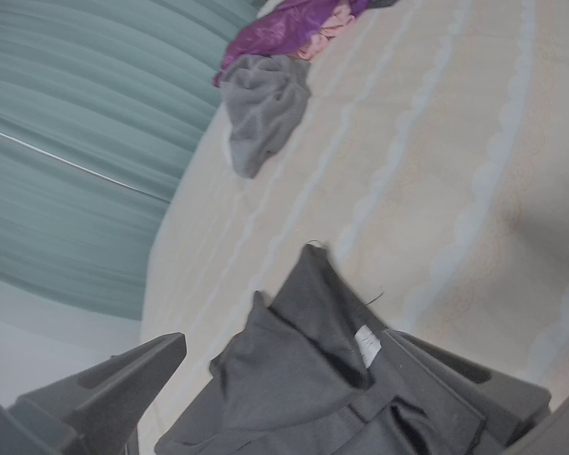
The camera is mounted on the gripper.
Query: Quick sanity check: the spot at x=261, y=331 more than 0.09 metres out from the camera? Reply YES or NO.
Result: YES.
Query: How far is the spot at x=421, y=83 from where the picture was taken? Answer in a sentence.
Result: The z-distance from the camera to the spot at x=421, y=83 is 0.154 metres.
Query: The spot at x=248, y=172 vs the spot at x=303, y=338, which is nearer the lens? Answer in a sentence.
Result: Of the spot at x=248, y=172 and the spot at x=303, y=338, the shallower in depth is the spot at x=303, y=338.
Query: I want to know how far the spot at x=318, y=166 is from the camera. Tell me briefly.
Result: The scene depth at the spot at x=318, y=166 is 0.231 metres.
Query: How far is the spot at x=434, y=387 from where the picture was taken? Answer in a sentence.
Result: The spot at x=434, y=387 appears at a camera distance of 0.050 metres.
